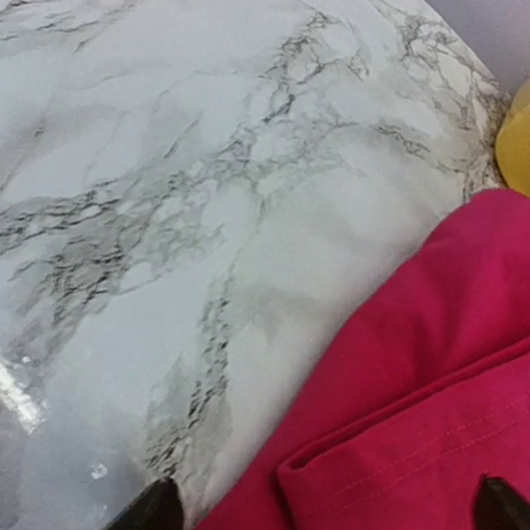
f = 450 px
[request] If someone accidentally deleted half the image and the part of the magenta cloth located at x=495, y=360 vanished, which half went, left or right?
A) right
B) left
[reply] A
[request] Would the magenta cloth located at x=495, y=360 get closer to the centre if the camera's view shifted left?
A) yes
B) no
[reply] B
